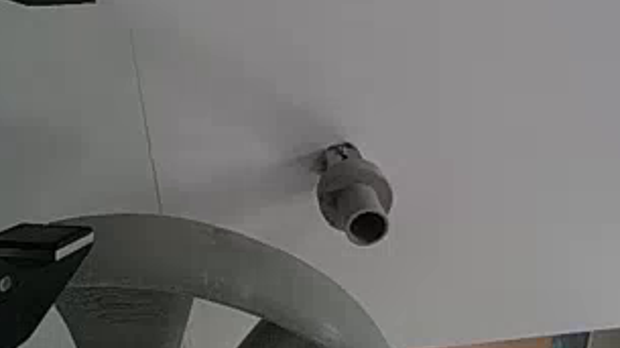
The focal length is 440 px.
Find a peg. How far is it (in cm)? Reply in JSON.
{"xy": [352, 188], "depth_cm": 37.7}
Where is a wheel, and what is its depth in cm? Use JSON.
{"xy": [261, 271], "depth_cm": 19.3}
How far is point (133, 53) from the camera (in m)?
0.409
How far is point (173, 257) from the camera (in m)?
0.186
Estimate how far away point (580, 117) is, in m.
0.475
